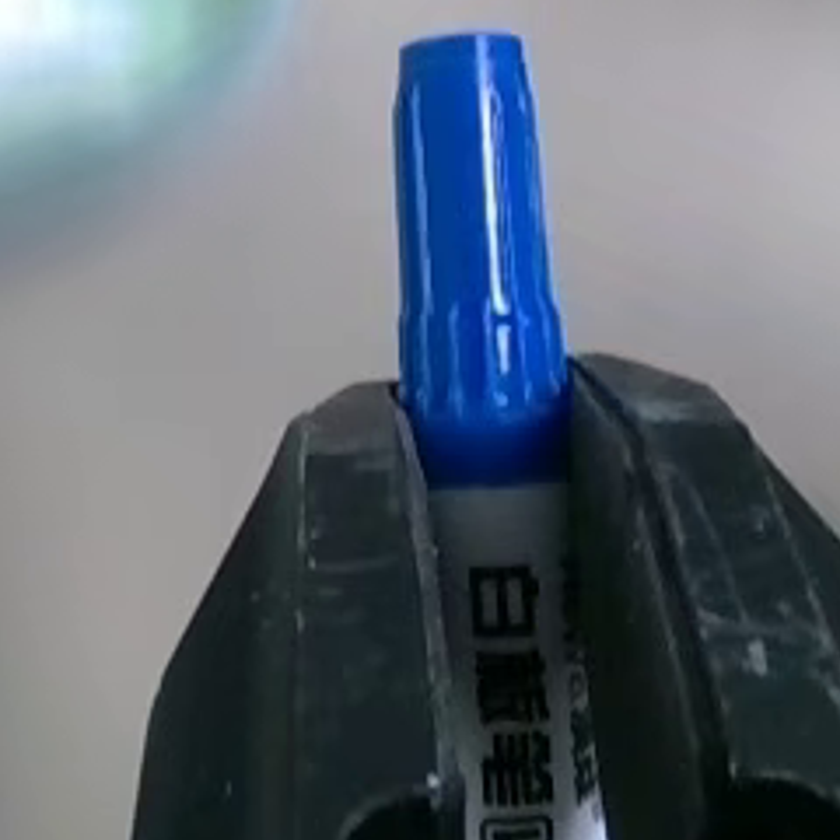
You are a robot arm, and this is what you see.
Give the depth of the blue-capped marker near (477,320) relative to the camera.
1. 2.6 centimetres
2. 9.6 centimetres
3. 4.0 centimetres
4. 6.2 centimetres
2
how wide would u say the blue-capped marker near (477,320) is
1.0 centimetres
